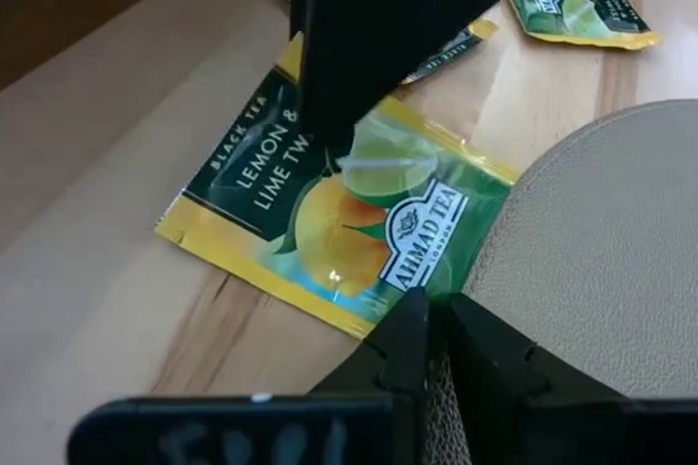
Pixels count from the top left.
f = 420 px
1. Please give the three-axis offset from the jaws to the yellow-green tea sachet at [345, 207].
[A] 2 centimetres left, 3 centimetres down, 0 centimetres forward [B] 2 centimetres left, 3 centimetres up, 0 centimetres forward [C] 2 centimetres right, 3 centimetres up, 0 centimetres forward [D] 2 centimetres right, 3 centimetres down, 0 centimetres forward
[B]
